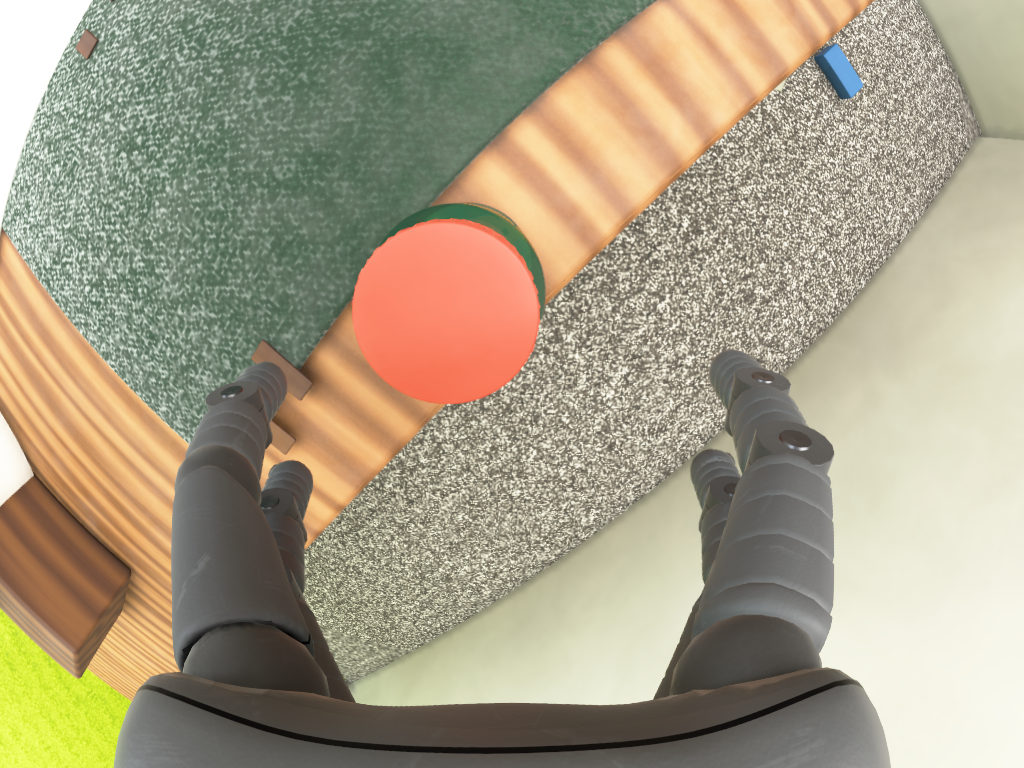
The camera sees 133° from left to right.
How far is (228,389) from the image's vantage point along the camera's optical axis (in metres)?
0.101

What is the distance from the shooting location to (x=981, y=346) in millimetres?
575

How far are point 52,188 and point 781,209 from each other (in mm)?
1336

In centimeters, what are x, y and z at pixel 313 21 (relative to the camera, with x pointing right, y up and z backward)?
(-12.6, 23.1, -19.3)

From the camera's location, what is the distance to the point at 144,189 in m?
0.226

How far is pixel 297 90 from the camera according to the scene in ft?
0.696

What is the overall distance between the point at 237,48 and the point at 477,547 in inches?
53.04

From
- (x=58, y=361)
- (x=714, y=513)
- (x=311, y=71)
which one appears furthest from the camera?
(x=58, y=361)

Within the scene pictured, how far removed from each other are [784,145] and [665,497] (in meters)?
1.014

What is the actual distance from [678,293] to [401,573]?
47.91 inches

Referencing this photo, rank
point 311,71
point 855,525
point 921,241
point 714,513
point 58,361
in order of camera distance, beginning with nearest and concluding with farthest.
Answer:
point 714,513 → point 311,71 → point 58,361 → point 855,525 → point 921,241

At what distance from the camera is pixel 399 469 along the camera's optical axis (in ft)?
3.904

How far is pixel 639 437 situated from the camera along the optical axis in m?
1.169

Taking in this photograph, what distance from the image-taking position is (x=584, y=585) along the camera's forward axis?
46.36 inches

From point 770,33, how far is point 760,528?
0.341m

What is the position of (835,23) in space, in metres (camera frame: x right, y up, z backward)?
(0.251, 0.280, -0.191)

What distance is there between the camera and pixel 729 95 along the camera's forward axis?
0.226m

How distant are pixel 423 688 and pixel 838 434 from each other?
5.146 ft

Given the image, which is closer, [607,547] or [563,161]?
[563,161]

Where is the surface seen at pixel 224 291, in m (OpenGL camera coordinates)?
(-0.205, 0.066, -0.263)

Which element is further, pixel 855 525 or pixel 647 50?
pixel 855 525

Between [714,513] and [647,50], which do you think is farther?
[647,50]

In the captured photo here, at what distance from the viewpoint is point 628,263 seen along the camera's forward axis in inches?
38.51
